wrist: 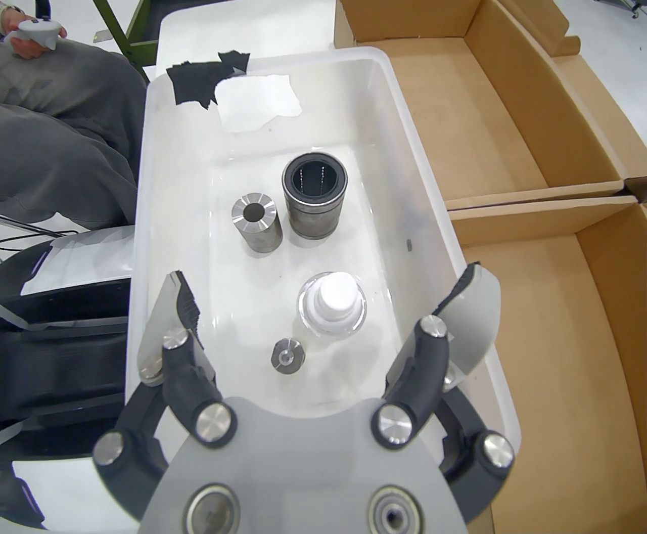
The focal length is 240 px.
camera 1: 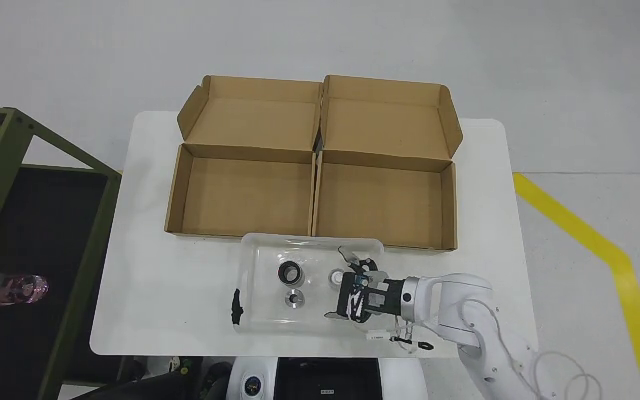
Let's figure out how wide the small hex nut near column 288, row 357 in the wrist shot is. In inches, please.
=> About 0.9 inches
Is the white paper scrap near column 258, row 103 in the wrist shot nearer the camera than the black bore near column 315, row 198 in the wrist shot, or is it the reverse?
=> The black bore
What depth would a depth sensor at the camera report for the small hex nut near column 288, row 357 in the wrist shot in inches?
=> About 6.8 inches
